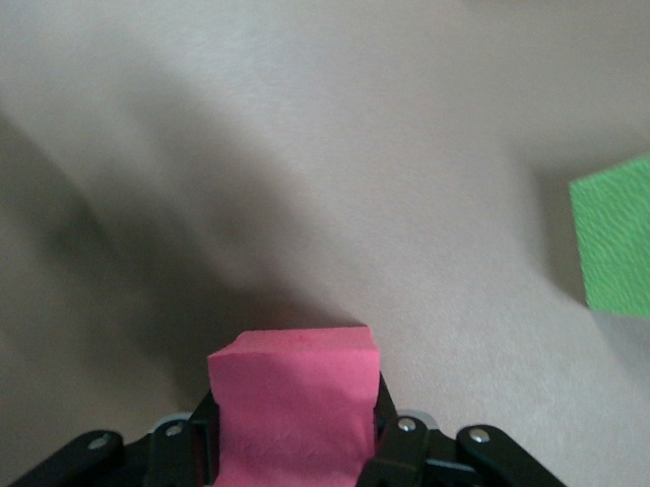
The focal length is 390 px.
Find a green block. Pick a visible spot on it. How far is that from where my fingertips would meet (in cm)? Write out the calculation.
Where the fingertips would meet: at (301, 388), depth ≈ 16.4 cm
Green block: at (610, 200), depth ≈ 15.9 cm
Ahead = object depth - fingertip depth = 15.9 - 16.4 = -0.5 cm
Right of the fingertips ≈ 12.7 cm
Down from the fingertips ≈ -7.8 cm
Straight-line distance = √(ahead² + right² + down²) = √((-0.5)² + 12.7² + (-7.8)²) = 14.9 cm
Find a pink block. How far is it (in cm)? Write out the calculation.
Pixel: (295, 391)
Opposite edges: (219, 406), (373, 406)
Size in pixels = 373 - 219 = 154 px
Physical size ≈ 5.0 cm
Depth = focal length × physical size / size in pixels = 390 × 5.0 / 154 = 12.7 cm
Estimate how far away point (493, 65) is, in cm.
19.5
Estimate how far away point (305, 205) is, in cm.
19.1
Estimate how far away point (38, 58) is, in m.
0.20
